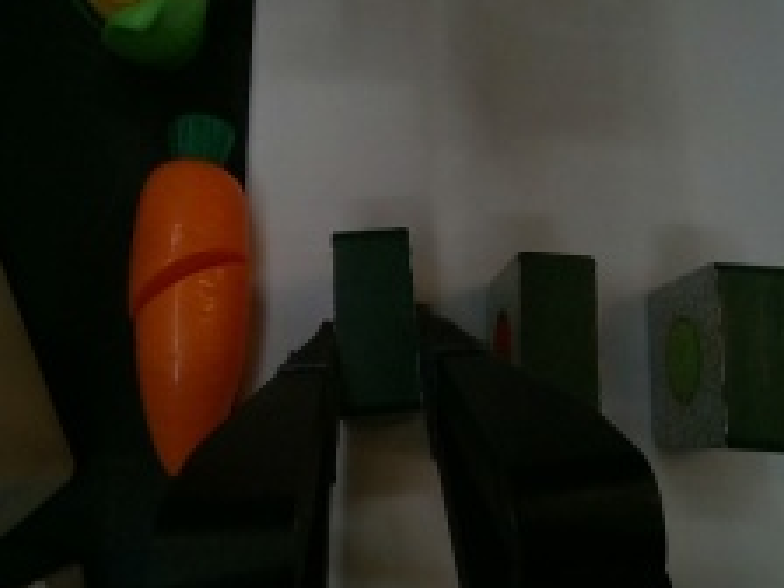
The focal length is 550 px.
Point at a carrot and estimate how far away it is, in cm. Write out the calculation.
Location: (190, 229)
Edge pixels: (131, 295), (246, 295)
Span in the image = 246 - 131 = 115 px
Physical span ≈ 3.5 cm
Depth = focal length * physical span / span in the image = 550 * 3.5 / 115 = 16.7 cm
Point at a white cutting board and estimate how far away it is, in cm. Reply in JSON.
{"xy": [460, 64], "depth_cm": 20.7}
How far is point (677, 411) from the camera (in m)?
0.169
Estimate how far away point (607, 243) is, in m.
0.196
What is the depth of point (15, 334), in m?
0.184
